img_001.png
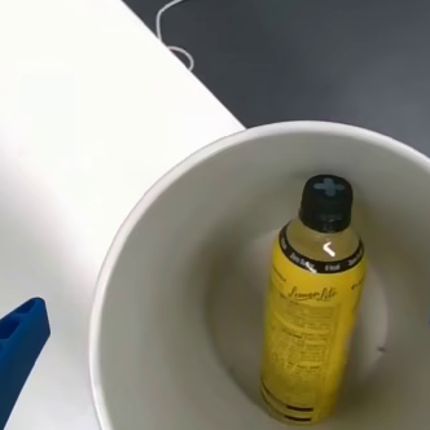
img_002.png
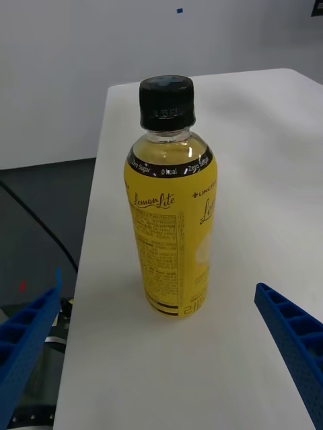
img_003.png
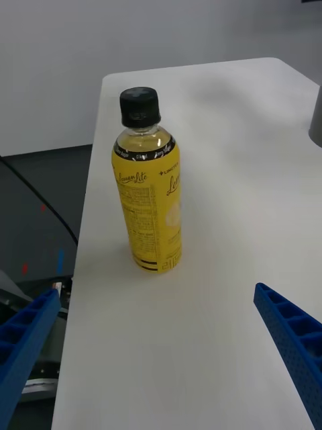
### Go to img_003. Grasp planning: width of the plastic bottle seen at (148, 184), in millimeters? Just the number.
57

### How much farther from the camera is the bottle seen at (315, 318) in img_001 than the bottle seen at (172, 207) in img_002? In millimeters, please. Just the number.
163

